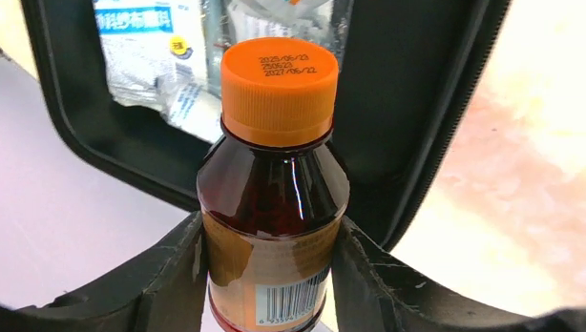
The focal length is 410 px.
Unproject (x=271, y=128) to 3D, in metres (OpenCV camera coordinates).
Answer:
(-0.005, -0.009, 0.094)

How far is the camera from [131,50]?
27.6 cm

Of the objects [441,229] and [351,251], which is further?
[441,229]

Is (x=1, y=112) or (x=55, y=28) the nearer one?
(x=55, y=28)

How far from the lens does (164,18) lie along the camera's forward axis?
0.253 meters

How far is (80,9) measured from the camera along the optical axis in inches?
10.36

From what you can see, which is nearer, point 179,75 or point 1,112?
point 179,75

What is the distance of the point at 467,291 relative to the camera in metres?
0.325

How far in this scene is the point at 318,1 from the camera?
0.221 meters

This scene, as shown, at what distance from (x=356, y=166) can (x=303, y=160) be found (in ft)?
0.653

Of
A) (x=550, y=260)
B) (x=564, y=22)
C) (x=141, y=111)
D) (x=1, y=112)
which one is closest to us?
(x=564, y=22)

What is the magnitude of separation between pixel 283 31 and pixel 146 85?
114mm

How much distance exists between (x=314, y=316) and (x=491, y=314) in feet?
0.269

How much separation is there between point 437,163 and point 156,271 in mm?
144

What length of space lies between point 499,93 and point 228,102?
20.3cm

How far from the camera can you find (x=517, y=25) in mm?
227

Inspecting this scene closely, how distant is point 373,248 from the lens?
109 millimetres

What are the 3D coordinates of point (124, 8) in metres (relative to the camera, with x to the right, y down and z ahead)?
(-0.109, -0.102, 0.260)

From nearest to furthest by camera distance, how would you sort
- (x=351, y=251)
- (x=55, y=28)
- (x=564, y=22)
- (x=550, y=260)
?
(x=351, y=251)
(x=564, y=22)
(x=55, y=28)
(x=550, y=260)

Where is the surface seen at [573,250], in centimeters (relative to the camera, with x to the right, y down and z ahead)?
(18.1, 5.5, 27.5)

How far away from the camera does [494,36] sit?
0.522ft

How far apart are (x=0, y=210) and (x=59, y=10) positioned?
0.745 ft

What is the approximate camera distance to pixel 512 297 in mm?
311
